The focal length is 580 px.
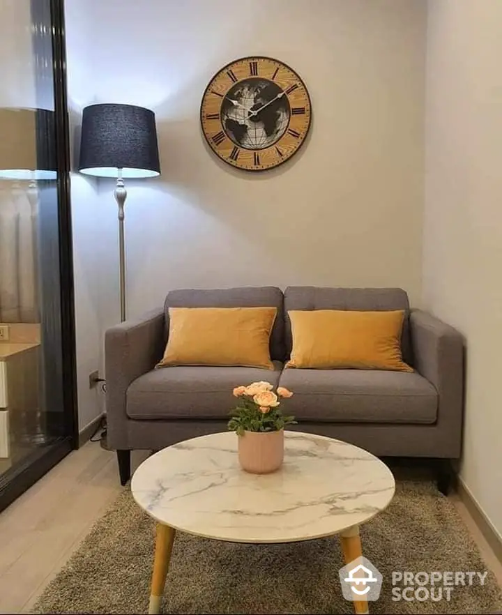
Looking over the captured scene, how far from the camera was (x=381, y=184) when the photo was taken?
3.29 metres

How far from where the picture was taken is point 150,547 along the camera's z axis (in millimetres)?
2041

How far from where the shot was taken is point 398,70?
3.23 metres

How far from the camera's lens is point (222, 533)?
1435 millimetres

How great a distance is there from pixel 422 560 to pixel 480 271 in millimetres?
1066

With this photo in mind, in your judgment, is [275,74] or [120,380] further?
[275,74]

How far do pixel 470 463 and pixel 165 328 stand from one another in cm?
162

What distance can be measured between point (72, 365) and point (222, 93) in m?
1.74

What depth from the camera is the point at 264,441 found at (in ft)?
5.71

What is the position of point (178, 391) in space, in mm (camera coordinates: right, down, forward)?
(-312, 363, 2510)

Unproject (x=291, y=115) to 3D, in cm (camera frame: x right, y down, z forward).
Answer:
(23, -109, 328)

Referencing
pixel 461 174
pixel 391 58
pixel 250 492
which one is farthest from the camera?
pixel 391 58

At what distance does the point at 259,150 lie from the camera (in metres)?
3.32

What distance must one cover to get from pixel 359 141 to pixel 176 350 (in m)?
1.58

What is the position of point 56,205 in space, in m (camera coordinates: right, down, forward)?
(-1.01, -0.53, 2.99)

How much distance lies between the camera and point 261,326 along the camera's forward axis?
292cm

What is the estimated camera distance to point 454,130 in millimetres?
2625

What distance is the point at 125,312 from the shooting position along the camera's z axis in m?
3.35

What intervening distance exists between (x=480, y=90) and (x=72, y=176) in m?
2.02

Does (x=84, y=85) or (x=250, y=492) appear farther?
(x=84, y=85)

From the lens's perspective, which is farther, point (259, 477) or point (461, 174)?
point (461, 174)

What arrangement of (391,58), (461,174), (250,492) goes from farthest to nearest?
(391,58) → (461,174) → (250,492)

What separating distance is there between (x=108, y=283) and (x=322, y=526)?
237 cm
